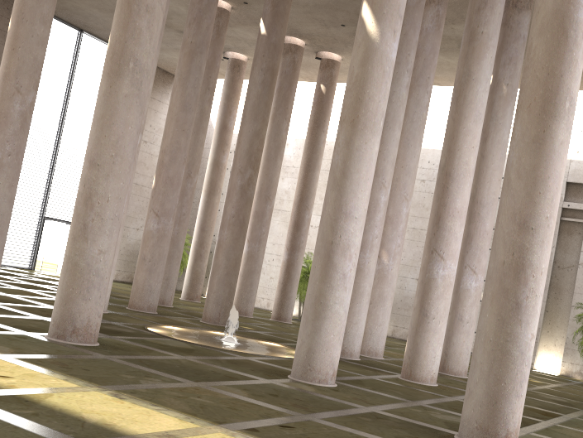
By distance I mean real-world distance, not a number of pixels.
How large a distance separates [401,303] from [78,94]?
1668 cm

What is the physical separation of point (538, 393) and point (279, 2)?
1312cm

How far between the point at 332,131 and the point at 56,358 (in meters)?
24.8

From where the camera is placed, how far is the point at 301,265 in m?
28.2

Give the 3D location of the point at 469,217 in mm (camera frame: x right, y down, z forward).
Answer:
(4704, -46, 19165)

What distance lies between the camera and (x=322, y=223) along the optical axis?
13.0 meters

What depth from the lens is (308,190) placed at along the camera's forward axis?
28.2 metres

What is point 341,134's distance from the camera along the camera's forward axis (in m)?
13.0

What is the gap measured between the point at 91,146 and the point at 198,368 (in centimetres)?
410

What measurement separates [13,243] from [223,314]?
13.9m

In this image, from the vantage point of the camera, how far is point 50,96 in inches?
1251

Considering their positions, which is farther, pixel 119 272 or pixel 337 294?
pixel 119 272

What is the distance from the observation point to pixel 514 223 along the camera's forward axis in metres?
9.68

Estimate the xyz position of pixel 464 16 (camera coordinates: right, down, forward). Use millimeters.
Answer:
(5264, -6161, 22292)

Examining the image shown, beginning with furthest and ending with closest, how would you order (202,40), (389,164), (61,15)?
1. (61,15)
2. (202,40)
3. (389,164)

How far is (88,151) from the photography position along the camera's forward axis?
494 inches

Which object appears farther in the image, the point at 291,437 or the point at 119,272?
the point at 119,272

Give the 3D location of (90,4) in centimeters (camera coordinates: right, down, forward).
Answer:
(-761, -813, 2886)

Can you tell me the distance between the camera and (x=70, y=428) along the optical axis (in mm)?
6802

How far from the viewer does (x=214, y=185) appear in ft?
101

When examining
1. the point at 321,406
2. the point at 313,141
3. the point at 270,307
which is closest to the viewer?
the point at 321,406

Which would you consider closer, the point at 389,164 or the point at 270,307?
the point at 389,164

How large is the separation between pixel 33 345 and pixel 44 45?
24.3 ft
